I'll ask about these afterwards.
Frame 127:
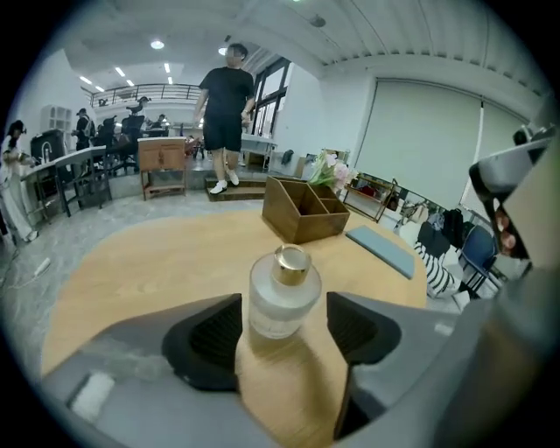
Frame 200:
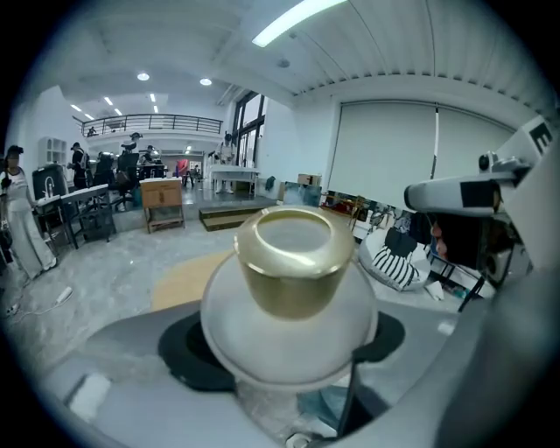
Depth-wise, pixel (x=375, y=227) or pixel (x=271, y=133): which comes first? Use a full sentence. Pixel (x=375, y=227) and pixel (x=271, y=133) differ in depth, and the closer of them is pixel (x=375, y=227).
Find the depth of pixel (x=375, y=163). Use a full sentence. The depth of pixel (x=375, y=163) is 1.73 meters.
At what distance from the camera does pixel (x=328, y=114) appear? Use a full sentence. The depth at pixel (x=328, y=114) is 1.87 meters.
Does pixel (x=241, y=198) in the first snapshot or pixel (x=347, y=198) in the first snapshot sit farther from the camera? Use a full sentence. Between pixel (x=241, y=198) in the first snapshot and pixel (x=347, y=198) in the first snapshot, the more distant from the lens is pixel (x=347, y=198) in the first snapshot.
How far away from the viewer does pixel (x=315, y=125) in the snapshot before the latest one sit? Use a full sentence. The camera sees pixel (x=315, y=125) in the snapshot before the latest one at a depth of 2.10 meters.
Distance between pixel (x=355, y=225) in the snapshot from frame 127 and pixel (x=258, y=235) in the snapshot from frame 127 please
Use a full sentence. The direct distance between pixel (x=355, y=225) in the snapshot from frame 127 and pixel (x=258, y=235) in the snapshot from frame 127 works out to 0.36 meters.
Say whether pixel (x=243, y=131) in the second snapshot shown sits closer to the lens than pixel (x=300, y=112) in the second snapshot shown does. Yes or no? no
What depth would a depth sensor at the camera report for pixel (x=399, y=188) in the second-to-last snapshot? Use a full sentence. Relative to the camera, pixel (x=399, y=188) in the second-to-last snapshot sits at a depth of 1.46 meters.
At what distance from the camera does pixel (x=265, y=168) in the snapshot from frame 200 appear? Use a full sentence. The camera is separated from pixel (x=265, y=168) in the snapshot from frame 200 by 3.33 meters.
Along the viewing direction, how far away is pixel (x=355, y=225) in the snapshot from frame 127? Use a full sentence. As far as I can tell, pixel (x=355, y=225) in the snapshot from frame 127 is 0.45 meters from the camera.
